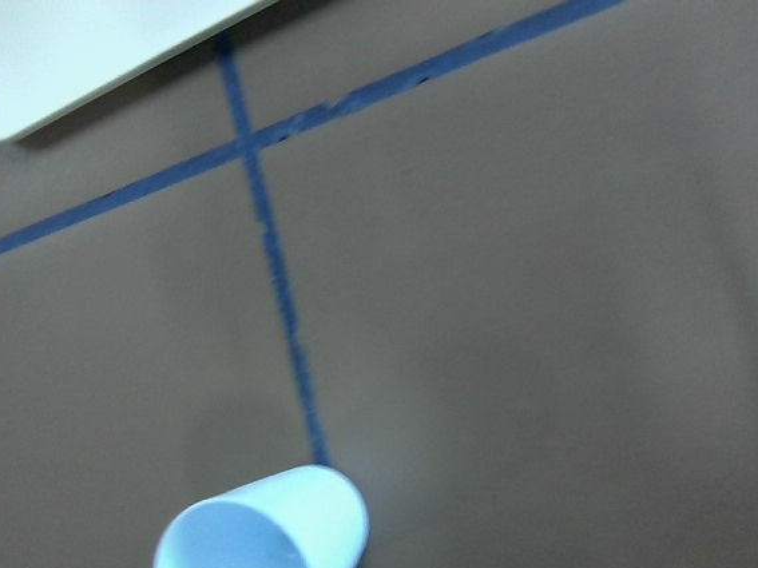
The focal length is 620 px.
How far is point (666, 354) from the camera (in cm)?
26.7
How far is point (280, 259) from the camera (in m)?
0.326
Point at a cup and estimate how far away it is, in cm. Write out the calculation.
Location: (254, 564)
Edges: (155, 553), (361, 553)
Apparent span = 361 - 155 = 206 px
True span: about 9.5 cm
Depth = focal length * true span / apparent span = 620 * 9.5 / 206 = 28.6 cm
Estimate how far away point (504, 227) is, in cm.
28.6
